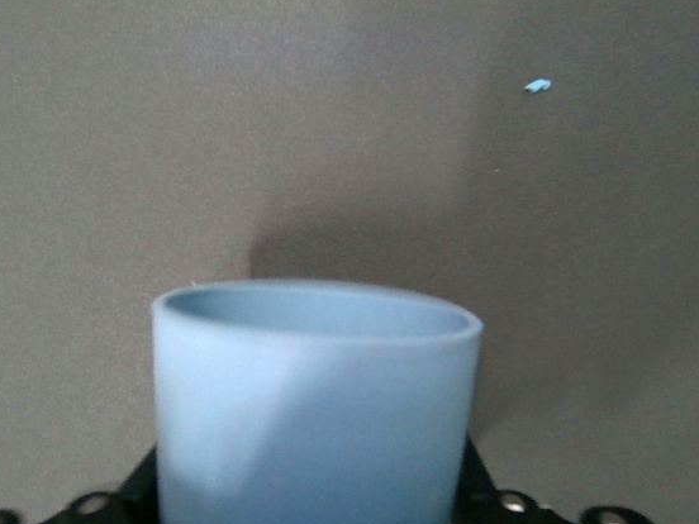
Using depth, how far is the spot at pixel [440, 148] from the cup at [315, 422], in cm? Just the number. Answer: 10.5
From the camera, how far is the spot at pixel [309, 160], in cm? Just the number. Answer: 15.8
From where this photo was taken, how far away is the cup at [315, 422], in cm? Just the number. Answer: 8.5
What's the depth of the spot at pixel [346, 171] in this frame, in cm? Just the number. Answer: 16.0
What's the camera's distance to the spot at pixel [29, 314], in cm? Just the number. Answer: 16.6
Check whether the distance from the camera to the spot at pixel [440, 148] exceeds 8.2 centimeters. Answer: Yes
